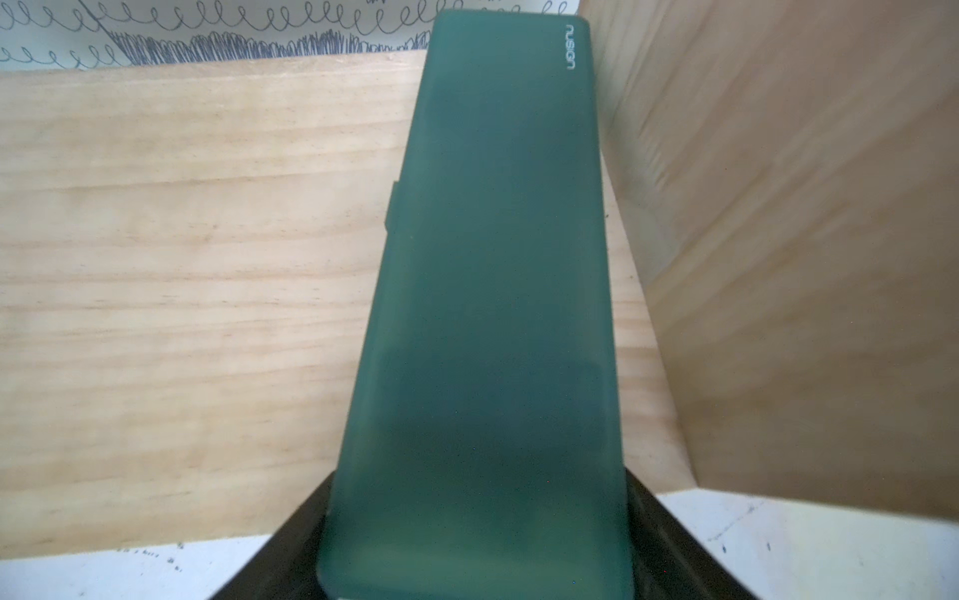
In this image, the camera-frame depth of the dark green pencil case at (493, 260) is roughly 3.8 inches.
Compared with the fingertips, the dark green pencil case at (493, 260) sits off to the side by 0.2 inches to the right.
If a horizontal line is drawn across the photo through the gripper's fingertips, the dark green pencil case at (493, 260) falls above it.
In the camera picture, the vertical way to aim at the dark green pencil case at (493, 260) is up.
